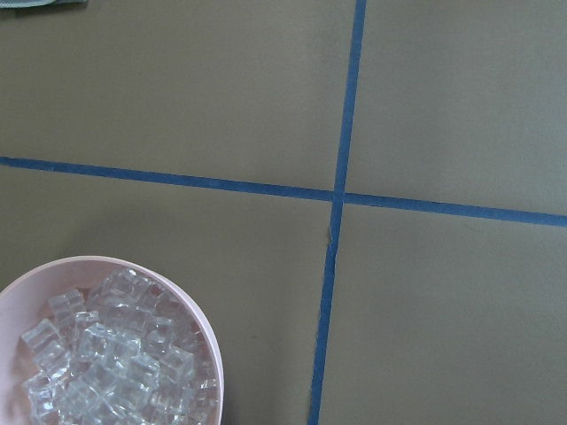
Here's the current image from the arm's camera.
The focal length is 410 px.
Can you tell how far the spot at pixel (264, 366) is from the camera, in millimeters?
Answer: approximately 381mm
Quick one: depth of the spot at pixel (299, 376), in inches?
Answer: approximately 14.8in
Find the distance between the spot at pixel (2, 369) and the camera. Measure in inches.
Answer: approximately 13.3in
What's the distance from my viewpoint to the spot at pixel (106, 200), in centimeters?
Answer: approximately 40.9cm
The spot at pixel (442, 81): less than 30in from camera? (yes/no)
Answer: yes
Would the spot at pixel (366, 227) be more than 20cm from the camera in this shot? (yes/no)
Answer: yes
